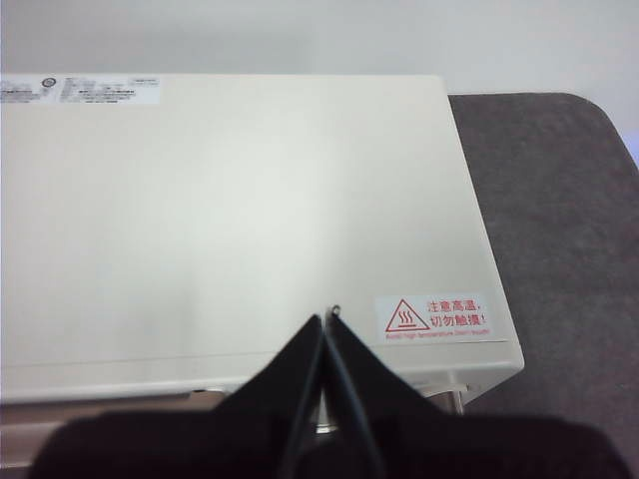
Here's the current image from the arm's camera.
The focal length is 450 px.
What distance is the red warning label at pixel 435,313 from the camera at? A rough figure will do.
9 in
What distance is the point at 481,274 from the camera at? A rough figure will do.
9 in
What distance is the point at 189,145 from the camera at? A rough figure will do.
11 in
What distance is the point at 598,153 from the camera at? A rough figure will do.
23 in
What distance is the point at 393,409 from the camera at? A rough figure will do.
3 in
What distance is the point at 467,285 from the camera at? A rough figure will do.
9 in
